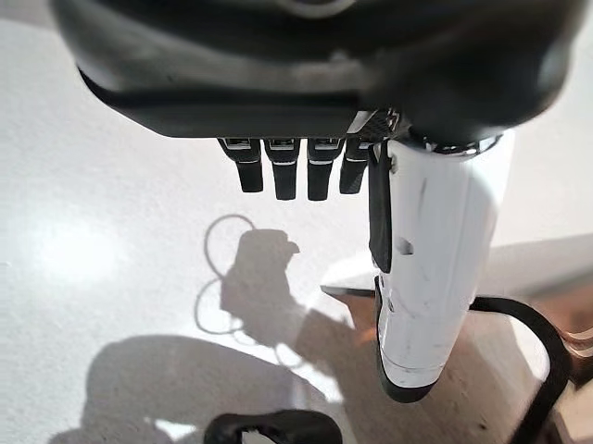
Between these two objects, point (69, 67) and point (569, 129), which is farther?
point (569, 129)

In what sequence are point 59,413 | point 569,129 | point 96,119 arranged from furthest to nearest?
point 569,129, point 96,119, point 59,413

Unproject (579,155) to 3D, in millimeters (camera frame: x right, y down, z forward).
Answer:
(688, -158, 747)

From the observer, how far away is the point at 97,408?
0.40 m

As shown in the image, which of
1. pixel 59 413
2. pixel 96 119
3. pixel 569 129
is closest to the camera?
pixel 59 413

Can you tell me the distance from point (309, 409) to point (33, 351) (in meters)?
0.39

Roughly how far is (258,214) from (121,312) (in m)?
0.25

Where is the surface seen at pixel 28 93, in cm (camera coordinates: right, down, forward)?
(-48.7, -22.1, 52.5)

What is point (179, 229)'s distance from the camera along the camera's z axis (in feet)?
1.64

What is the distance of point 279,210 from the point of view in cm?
54.5

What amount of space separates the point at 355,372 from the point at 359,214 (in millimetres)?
271

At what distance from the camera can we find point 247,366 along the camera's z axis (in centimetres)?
44.8

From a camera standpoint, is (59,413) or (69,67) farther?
(69,67)

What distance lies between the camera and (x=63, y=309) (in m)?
0.43

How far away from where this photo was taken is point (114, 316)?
1.437 ft

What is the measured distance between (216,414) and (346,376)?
197 millimetres

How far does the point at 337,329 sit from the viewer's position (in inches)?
19.40

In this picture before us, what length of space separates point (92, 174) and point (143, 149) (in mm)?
89

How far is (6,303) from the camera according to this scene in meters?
0.42

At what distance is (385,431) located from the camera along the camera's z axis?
0.45 m

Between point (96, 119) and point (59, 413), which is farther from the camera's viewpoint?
point (96, 119)

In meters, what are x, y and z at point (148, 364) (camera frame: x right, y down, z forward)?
(-0.220, 0.207, 0.425)

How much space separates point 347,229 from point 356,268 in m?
0.07
